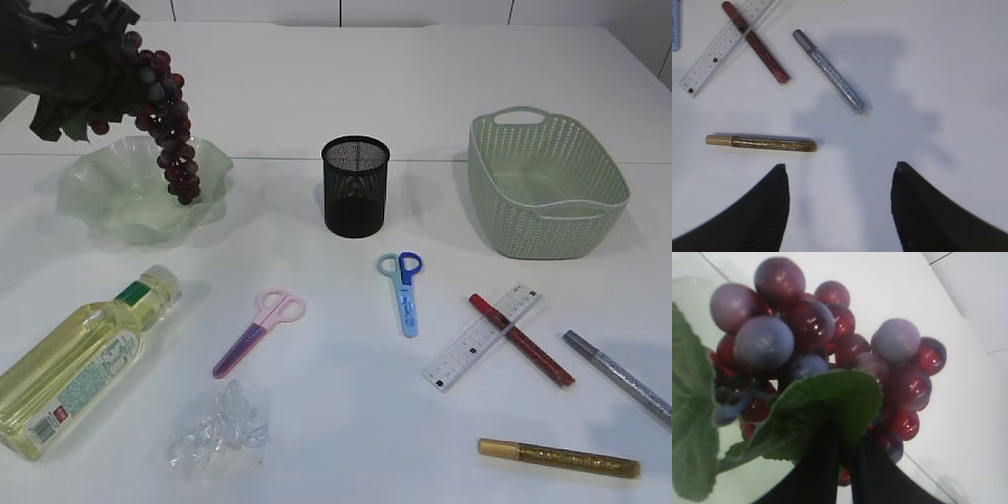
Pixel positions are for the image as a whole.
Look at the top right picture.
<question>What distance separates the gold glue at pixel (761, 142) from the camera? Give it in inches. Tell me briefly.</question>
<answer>The depth of the gold glue at pixel (761, 142) is 11.7 inches.</answer>
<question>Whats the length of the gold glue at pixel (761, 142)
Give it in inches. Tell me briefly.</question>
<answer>The longest visible dimension of the gold glue at pixel (761, 142) is 5.2 inches.</answer>
